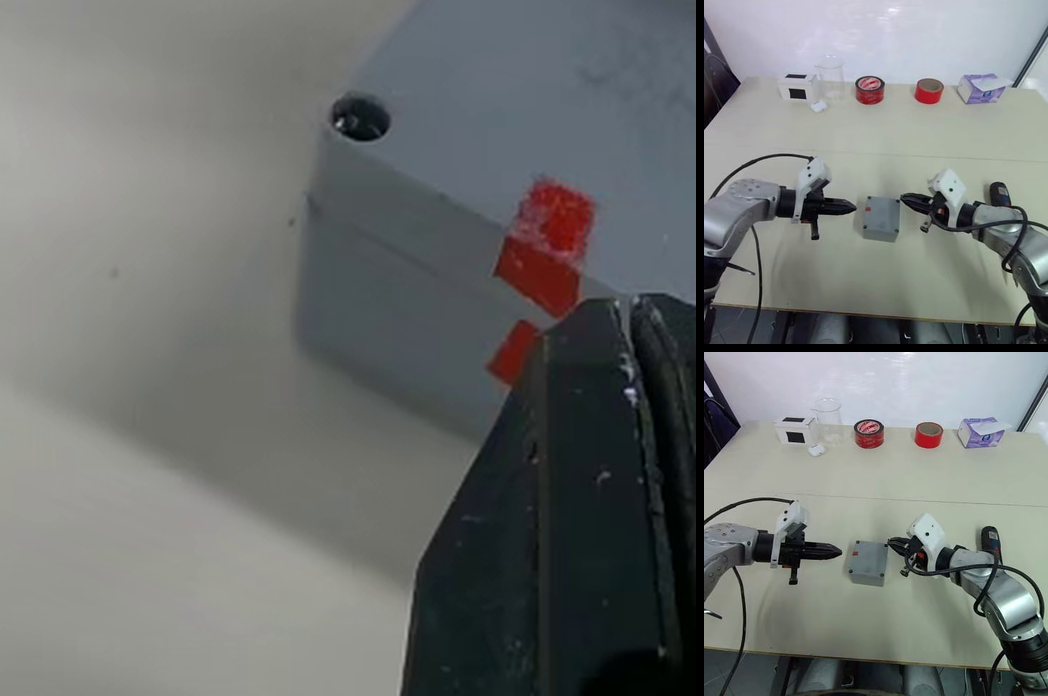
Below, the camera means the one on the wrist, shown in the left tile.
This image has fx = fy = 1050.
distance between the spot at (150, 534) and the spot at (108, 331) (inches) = 1.3
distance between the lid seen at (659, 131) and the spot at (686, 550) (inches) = 3.5
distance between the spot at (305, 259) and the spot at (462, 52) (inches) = 1.4
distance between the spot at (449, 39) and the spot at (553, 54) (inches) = 0.6
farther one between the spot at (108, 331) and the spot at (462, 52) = spot at (108, 331)
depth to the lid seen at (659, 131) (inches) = 5.4
